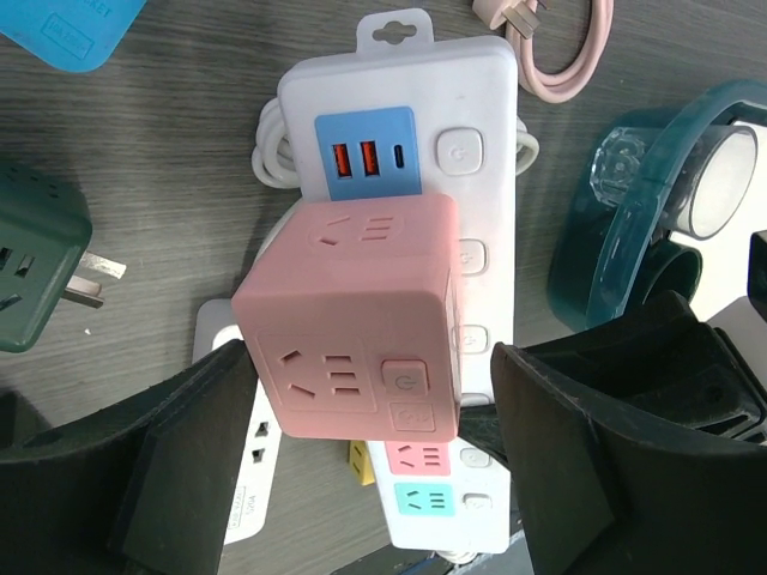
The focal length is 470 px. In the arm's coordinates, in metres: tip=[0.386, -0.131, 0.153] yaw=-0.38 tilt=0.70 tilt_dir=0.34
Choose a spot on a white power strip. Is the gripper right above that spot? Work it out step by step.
White power strip: pixel (217, 328)
Spot straight below the gripper: (374, 347)
Gap right in the image ≈ -0.024 m
Gap up in the image ≈ -0.040 m (measured in the arm's xy plane; from this camera angle, the point appears above the landing spot)
Image right, in the arm's axes = (cos(yaw), sin(yaw)) = (cos(-0.38), sin(-0.38)) = (0.929, -0.371)
Image up, in the arm's axes = (-sin(yaw), cos(yaw)) = (0.371, 0.929)
Move = gap right · image right + gap up · image up = -0.024 · (0.929, -0.371) + (-0.040) · (0.371, 0.929) = (-0.037, -0.028) m
Target = tip + move = (0.386, -0.131) + (-0.037, -0.028) = (0.349, -0.159) m
Distance to move = √((-0.037)² + (-0.028)²) = 0.046 m
Lined up (within 0.02 m)? 0.046 ≥ 0.02, so no
